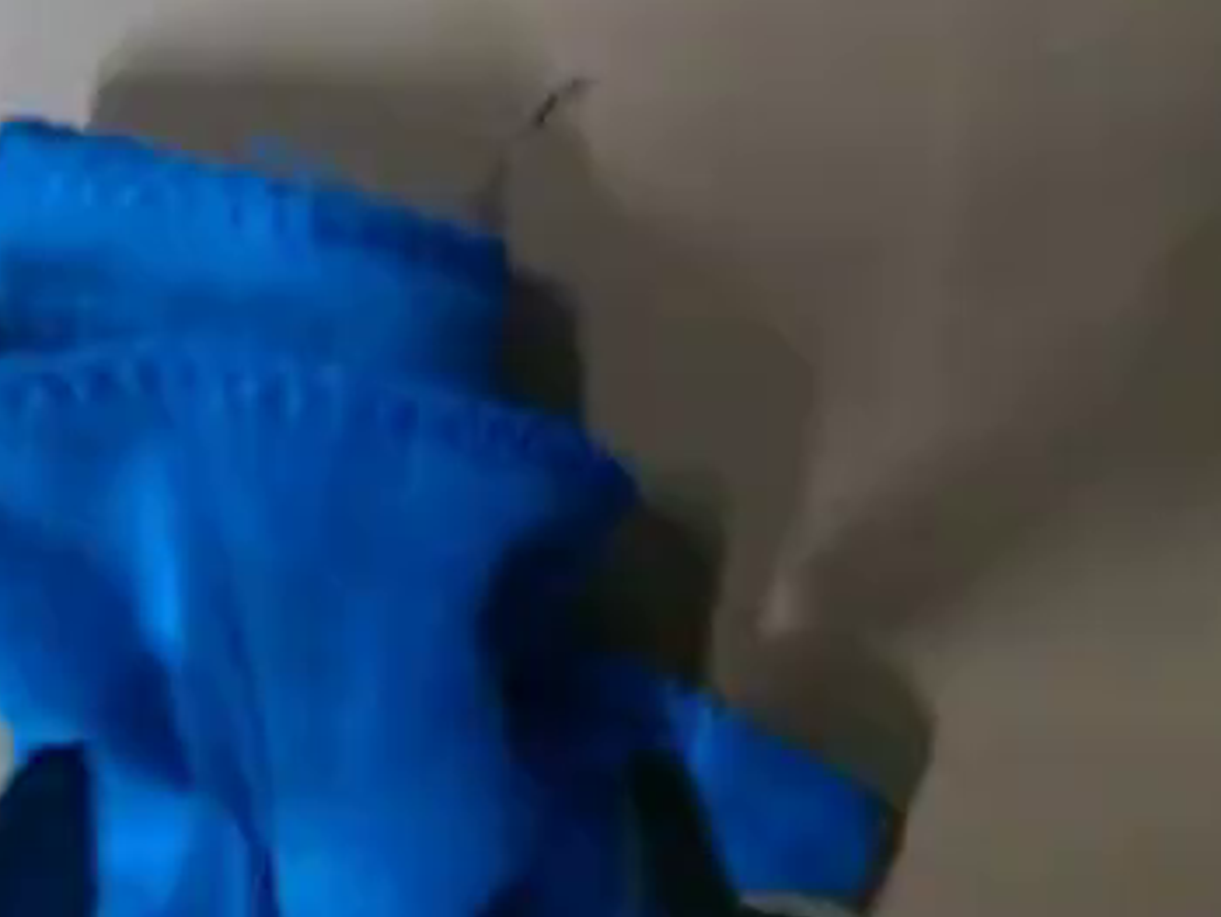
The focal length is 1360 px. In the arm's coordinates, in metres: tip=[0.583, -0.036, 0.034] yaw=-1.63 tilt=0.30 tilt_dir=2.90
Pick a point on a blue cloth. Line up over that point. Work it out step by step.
Blue cloth: at (211, 493)
Spot straight below the gripper: (363, 796)
Error right in the image ≈ -0.013 m
Error up in the image ≈ 0.046 m
Image right, in the arm's axes = (cos(yaw), sin(yaw)) = (cos(-1.63), sin(-1.63)) = (-0.059, -0.998)
Image up, in the arm's axes = (-sin(yaw), cos(yaw)) = (0.998, -0.059)
Move = error right * image right + error up * image up = -0.013 * (-0.059, -0.998) + 0.046 * (0.998, -0.059) = (0.047, 0.010) m
New position = tip + move = (0.583, -0.036) + (0.047, 0.010) = (0.630, -0.026) m
Distance to move = sqrt(0.047^2 + 0.010^2) = 0.048 m
Already lined up (within 0.02 m)? 0.048 >= 0.02, so no
